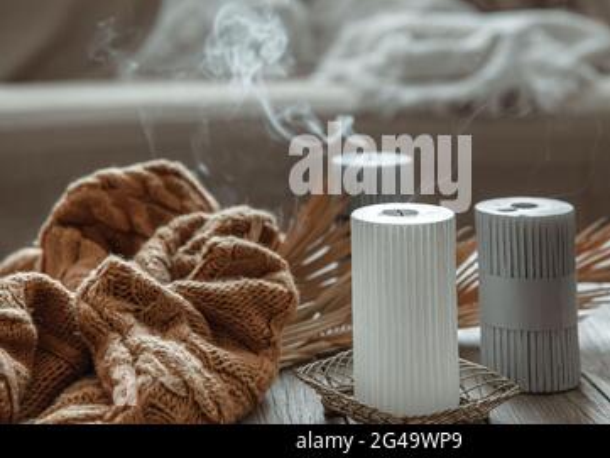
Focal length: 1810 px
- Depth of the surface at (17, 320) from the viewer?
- 1.116 m
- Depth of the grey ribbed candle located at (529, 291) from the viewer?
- 1.213 m
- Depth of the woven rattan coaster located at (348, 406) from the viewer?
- 1.149 m
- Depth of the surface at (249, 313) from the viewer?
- 1.166 m
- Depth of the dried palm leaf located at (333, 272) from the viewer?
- 1.362 m
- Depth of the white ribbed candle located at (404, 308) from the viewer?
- 1.133 m
